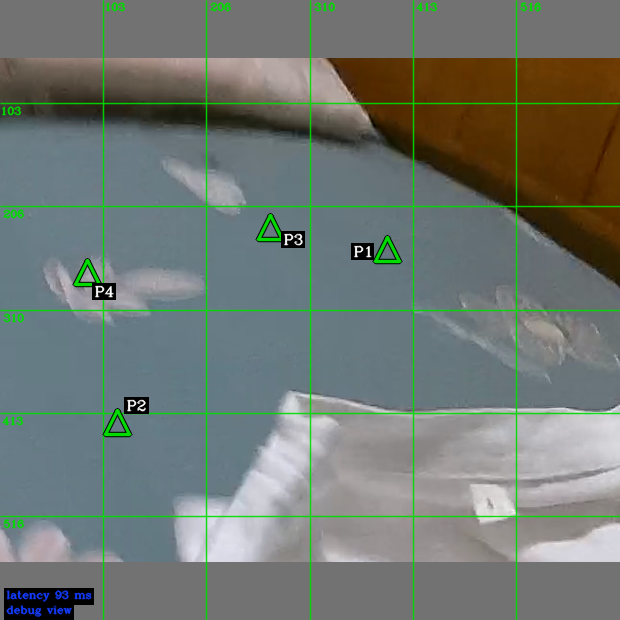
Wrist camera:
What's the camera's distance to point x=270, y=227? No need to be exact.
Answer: 0.68 metres.
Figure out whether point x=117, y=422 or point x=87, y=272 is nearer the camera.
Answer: Point x=117, y=422.
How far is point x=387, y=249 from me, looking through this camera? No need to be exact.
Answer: 0.73 metres.
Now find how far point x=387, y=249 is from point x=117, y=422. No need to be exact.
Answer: 0.44 metres.
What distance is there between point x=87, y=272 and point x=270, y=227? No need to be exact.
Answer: 0.23 metres.
